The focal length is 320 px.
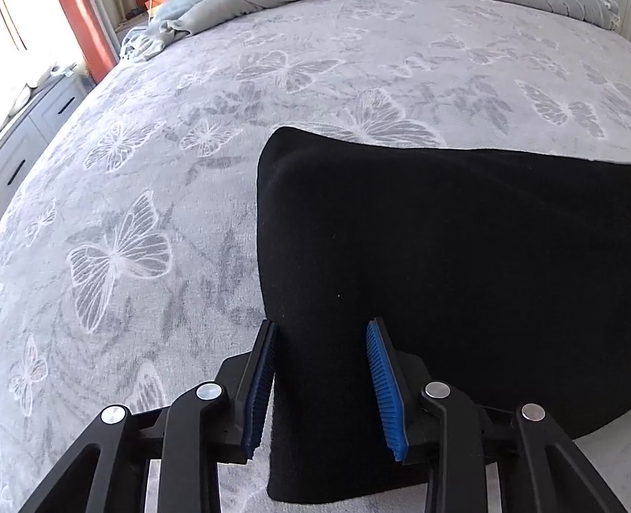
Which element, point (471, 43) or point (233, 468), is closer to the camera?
point (233, 468)

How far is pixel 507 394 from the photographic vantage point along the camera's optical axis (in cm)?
12.9

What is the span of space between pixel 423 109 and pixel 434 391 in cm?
31.2

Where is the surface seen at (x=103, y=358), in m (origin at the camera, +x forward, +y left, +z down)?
(0.199, 0.160, 0.078)

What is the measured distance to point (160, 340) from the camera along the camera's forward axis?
20.3 cm

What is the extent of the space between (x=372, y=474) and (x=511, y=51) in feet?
1.985

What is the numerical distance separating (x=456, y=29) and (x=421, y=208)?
1.712 feet

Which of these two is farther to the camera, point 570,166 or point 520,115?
point 520,115

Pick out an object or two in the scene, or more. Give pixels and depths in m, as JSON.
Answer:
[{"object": "grey butterfly-print bedspread", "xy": [136, 189], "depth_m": 0.297}]

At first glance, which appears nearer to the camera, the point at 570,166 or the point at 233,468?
the point at 233,468

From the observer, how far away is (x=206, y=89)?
0.399 m

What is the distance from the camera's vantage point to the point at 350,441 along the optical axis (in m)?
0.112

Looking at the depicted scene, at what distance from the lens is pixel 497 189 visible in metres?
0.176

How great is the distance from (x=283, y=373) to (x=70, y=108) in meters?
1.811

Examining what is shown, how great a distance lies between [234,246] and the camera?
239 millimetres

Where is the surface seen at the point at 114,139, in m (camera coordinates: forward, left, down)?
(0.373, 0.285, -0.163)

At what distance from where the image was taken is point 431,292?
15.5cm

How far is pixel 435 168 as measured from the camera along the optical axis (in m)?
0.188
